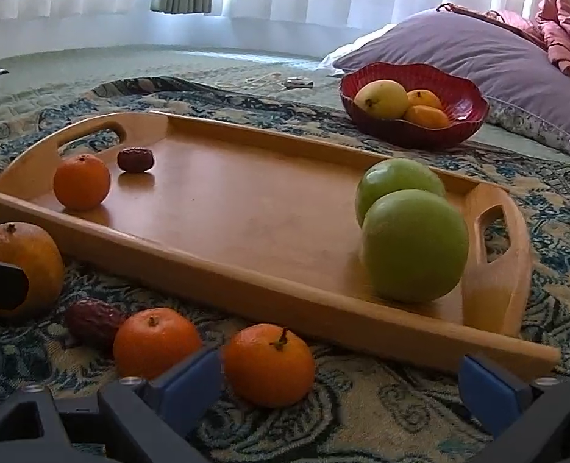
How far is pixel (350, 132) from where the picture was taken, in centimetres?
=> 59.3 centimetres
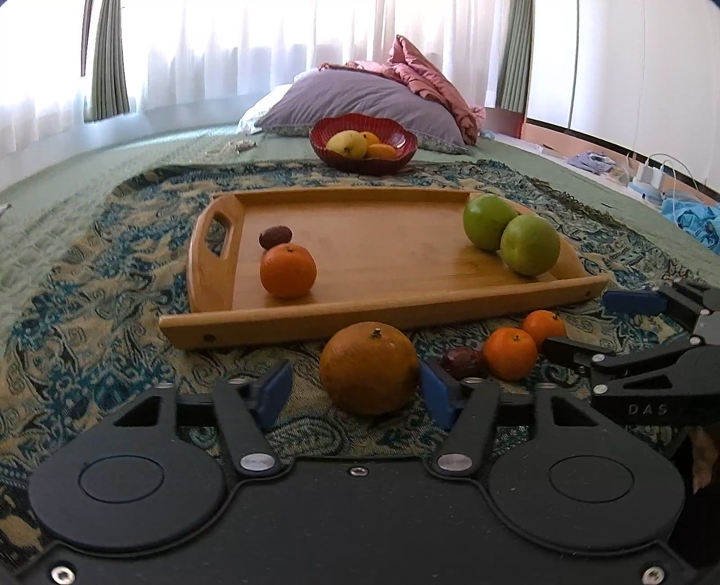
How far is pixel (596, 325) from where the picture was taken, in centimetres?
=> 24.1 centimetres
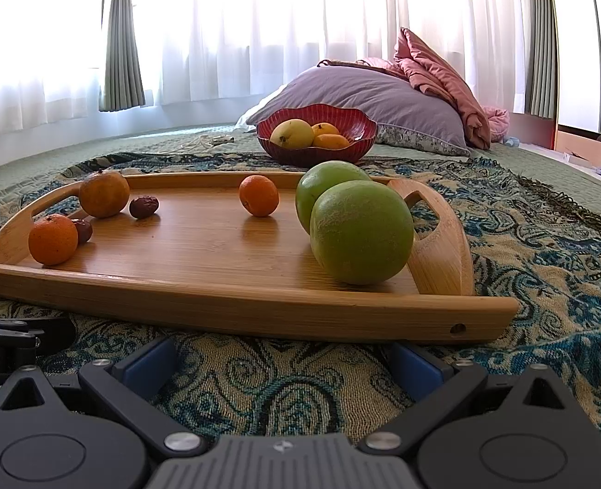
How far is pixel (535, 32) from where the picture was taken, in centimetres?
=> 122.1 centimetres
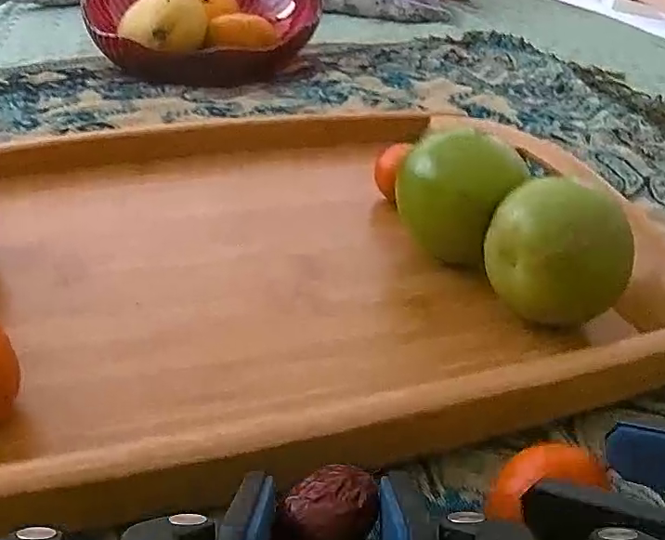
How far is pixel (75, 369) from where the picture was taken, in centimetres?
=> 22.7 centimetres
